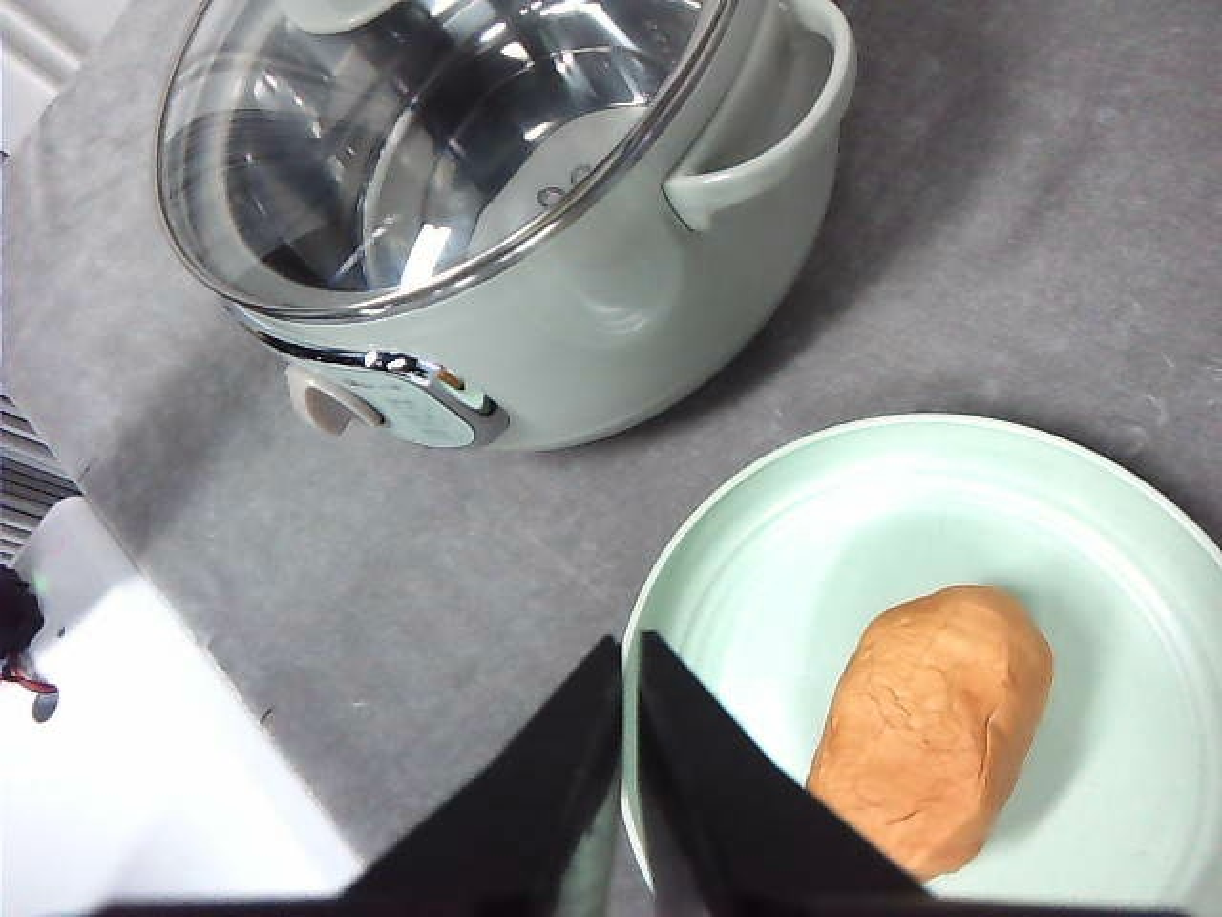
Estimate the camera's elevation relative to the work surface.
12.4 inches
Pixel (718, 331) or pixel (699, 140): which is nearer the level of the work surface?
pixel (718, 331)
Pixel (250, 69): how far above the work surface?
4.7 inches
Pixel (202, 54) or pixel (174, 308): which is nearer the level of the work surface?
pixel (174, 308)
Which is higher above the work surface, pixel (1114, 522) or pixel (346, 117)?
pixel (346, 117)
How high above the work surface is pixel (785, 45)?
4.4 inches
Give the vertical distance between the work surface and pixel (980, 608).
1.9 inches
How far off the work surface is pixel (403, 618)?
0.0 inches
